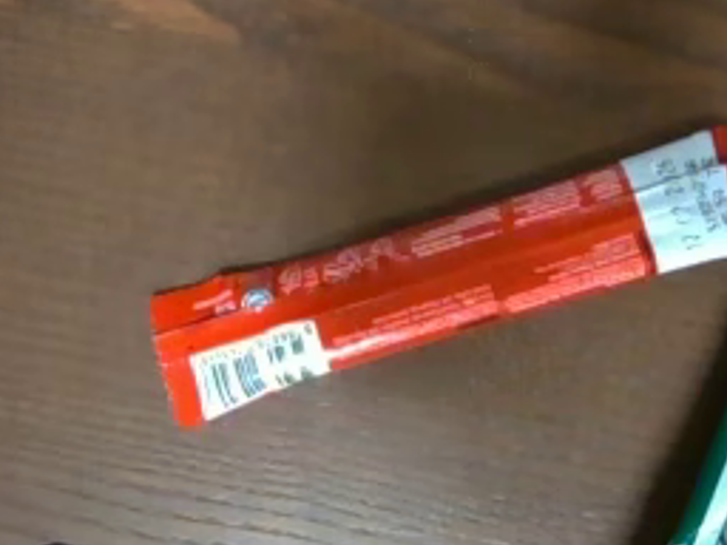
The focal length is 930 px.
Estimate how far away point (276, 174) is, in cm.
23.7
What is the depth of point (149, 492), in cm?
22.9
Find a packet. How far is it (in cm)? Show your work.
Location: (262, 327)
Edge pixels: (449, 220), (481, 323)
Apparent size = sqrt((481 - 449)^2 + (323 - 220)^2) = 108 px
Real size ≈ 2.7 cm
Depth = focal length * real size / apparent size = 930 * 2.7 / 108 = 23.2 cm
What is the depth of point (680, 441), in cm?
23.4
